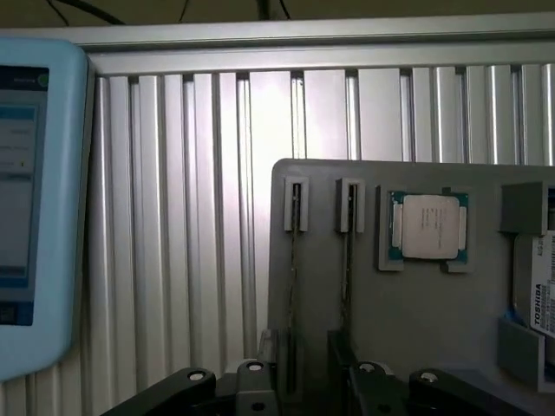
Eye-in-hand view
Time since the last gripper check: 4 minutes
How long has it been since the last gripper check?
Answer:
It has been 4 minutes since the last gripper check.
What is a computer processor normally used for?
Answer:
It carries out the instructions that run a computer's programs.
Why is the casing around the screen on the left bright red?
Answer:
It isn't red; it's light blue.
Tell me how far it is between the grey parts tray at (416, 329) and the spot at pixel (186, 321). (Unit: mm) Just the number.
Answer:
165
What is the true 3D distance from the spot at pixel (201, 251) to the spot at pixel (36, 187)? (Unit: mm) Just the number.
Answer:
113
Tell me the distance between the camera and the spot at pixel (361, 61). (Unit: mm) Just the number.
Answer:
249
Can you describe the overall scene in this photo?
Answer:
A grey fixture holding computer parts sits on a ribbed metal work surface, with a processor and other components in its slots. A light blue device with a screen is at the left edge. Black gripper fingers reach in from the bottom.
